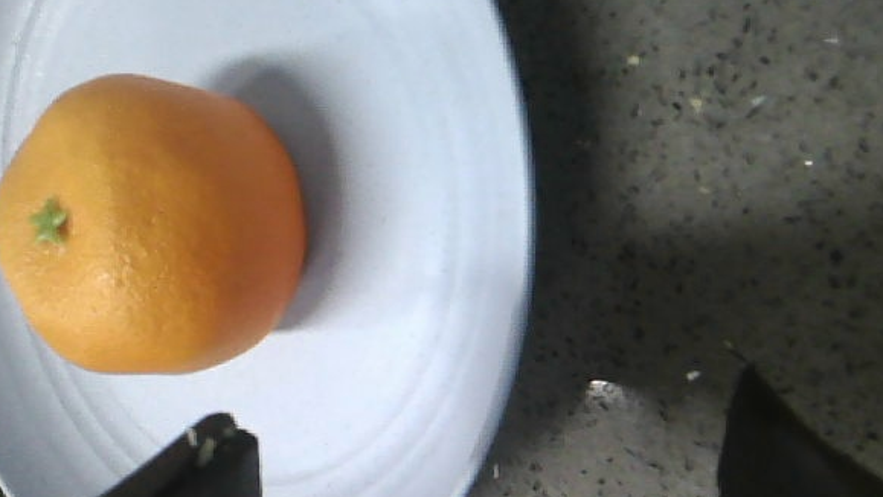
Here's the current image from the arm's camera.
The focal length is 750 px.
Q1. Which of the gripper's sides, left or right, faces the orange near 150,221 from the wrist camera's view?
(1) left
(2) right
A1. 1

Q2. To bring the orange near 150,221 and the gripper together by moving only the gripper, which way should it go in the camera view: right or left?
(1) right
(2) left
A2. 2

